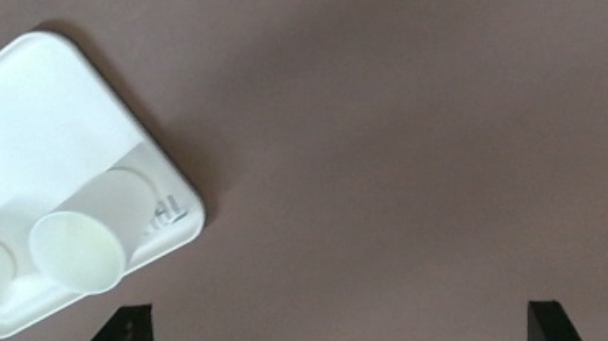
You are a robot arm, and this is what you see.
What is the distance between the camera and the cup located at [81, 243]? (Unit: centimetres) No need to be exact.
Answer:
47
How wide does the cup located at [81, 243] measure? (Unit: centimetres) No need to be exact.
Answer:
7
